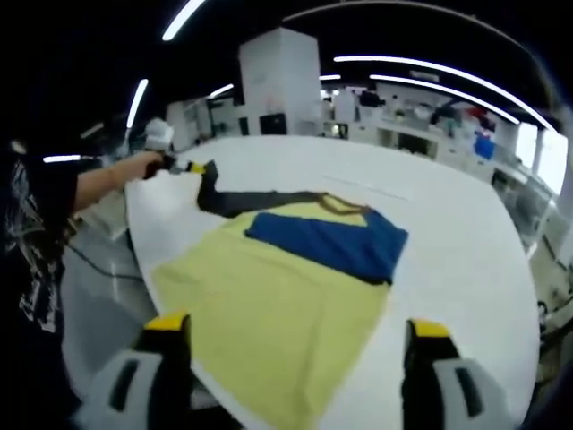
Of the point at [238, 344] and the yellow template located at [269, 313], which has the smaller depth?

point at [238, 344]

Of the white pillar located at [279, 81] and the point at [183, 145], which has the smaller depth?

white pillar located at [279, 81]

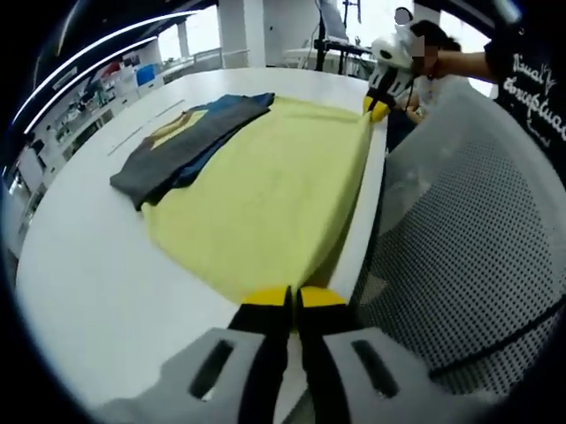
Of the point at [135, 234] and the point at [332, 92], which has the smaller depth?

point at [135, 234]

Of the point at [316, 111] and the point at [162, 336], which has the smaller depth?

point at [162, 336]

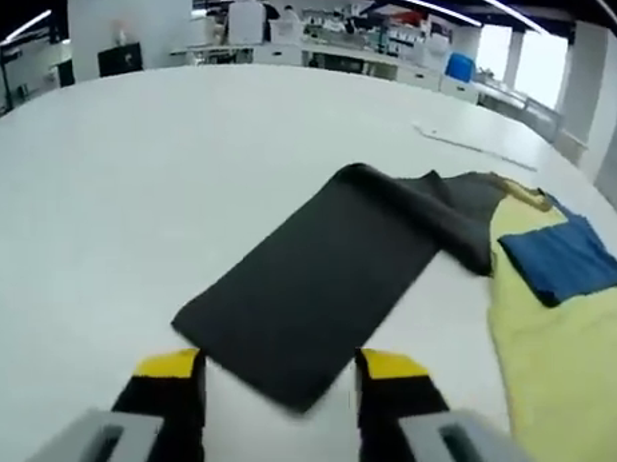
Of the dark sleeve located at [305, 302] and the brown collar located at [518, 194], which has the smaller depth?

dark sleeve

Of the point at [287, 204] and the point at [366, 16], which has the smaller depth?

point at [287, 204]

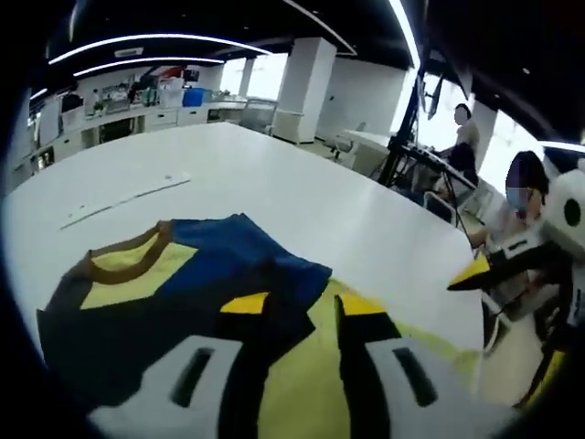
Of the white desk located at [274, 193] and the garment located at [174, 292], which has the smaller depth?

garment

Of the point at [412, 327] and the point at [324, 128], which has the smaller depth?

point at [412, 327]

